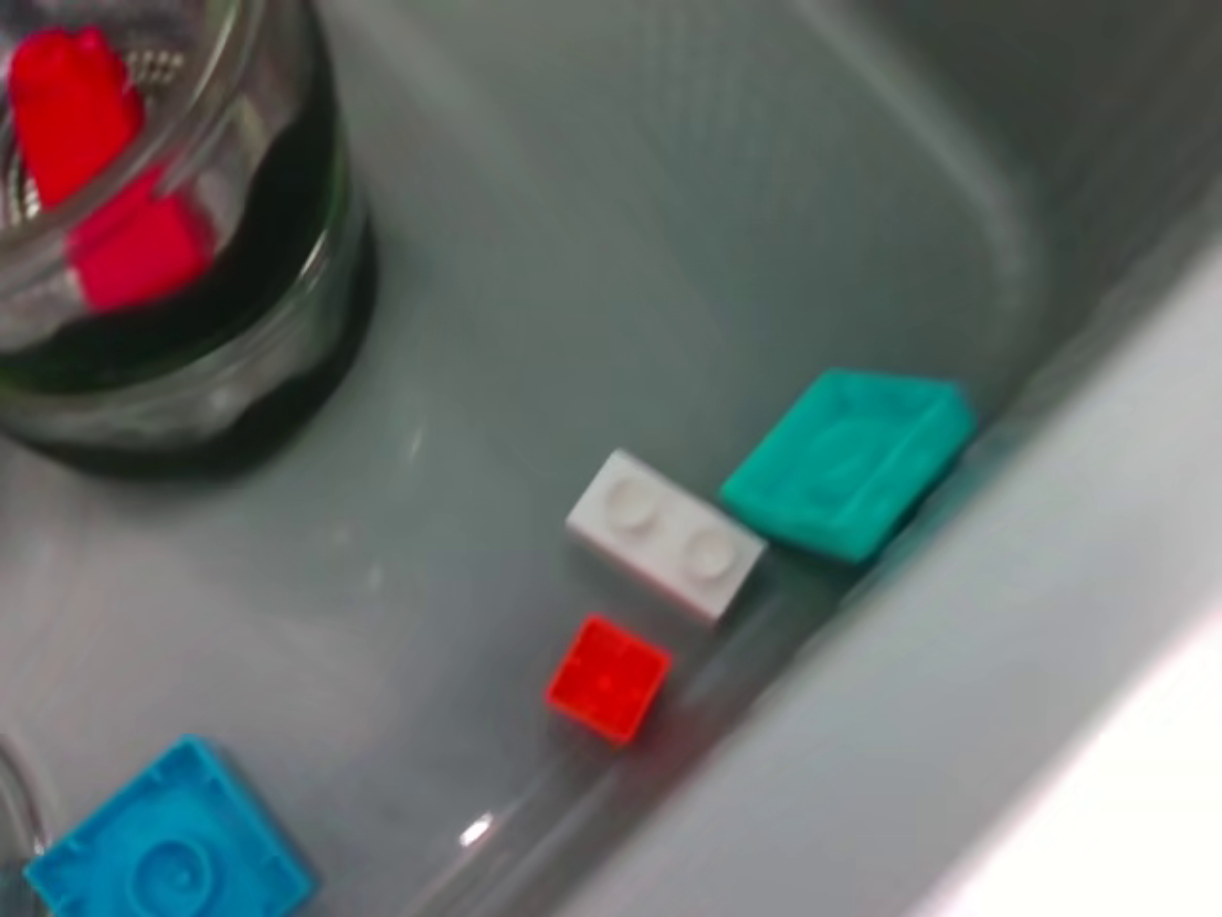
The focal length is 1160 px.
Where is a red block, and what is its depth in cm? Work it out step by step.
Position in the image: (608, 679)
Edge pixels: (586, 722), (633, 634)
Apparent size = √((633 − 586)² + (722 − 634)²) = 100 px
Physical size ≈ 1.6 cm
Depth = focal length × physical size / apparent size = 1160 × 1.6 / 100 = 18.6 cm
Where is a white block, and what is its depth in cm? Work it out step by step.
Position in the image: (634, 516)
Edge pixels: (589, 487), (740, 583)
Apparent size = √((740 − 589)² + (583 − 487)²) = 179 px
Physical size ≈ 3.1 cm
Depth = focal length × physical size / apparent size = 1160 × 3.1 / 179 = 20.1 cm
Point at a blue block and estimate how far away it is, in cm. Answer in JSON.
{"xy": [184, 845], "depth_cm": 19.2}
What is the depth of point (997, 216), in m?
0.227
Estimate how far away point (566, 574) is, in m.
0.210
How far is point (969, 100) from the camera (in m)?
0.228
